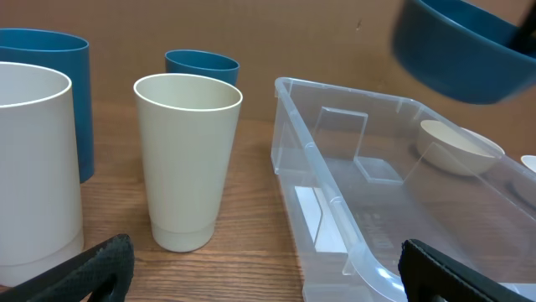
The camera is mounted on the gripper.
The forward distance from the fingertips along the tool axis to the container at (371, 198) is 29 centimetres.
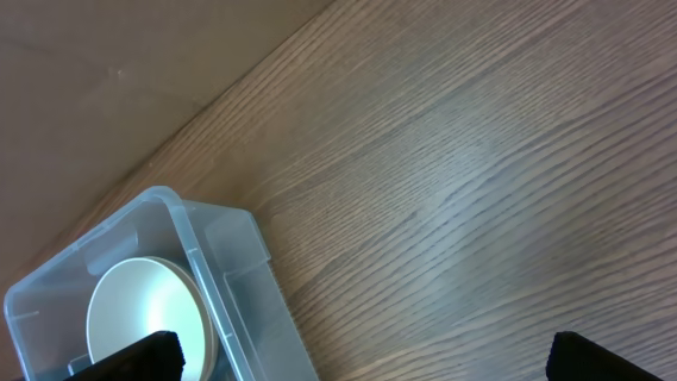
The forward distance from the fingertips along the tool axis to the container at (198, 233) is 23 centimetres.
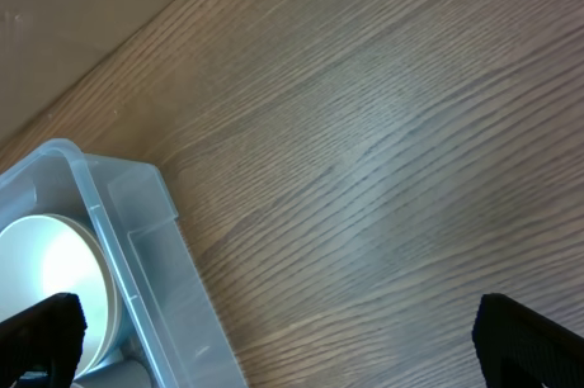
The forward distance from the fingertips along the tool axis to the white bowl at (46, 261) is 29 centimetres.
